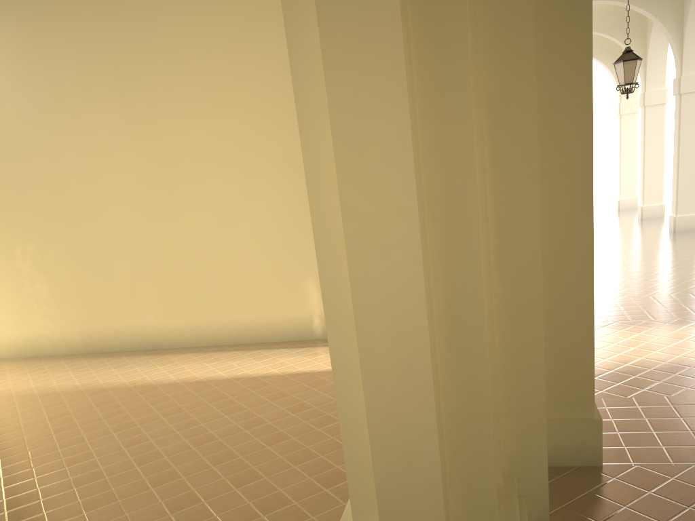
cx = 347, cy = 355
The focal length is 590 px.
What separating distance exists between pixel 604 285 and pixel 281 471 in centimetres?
827

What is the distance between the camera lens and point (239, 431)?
21.8ft

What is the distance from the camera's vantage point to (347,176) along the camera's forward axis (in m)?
2.66

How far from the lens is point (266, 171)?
9.41 m

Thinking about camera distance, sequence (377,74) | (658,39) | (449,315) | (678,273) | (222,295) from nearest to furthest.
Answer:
(377,74), (449,315), (222,295), (678,273), (658,39)

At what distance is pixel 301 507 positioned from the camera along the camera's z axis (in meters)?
4.90

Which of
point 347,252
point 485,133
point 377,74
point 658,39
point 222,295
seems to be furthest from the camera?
point 658,39

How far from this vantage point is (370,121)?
256 centimetres

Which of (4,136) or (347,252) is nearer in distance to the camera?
(347,252)

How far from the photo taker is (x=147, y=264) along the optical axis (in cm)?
1037

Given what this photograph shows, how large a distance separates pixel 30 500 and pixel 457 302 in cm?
469

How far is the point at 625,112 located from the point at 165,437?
22579mm

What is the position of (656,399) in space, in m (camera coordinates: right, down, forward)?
(3.16, 0.45, 6.07)

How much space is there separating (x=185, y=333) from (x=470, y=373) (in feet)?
27.1

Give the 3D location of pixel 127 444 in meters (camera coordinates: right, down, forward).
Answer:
(-2.47, 1.00, 6.66)

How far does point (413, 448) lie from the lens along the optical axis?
2.99 meters

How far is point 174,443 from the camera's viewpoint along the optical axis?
653 centimetres

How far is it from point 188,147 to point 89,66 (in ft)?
6.64

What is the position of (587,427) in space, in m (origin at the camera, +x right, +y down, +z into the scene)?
(1.96, 0.59, 4.87)

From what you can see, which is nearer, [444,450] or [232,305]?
[444,450]

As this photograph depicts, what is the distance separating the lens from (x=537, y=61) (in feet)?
13.8

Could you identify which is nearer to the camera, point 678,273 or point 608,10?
point 678,273

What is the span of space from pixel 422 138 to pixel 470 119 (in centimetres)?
24
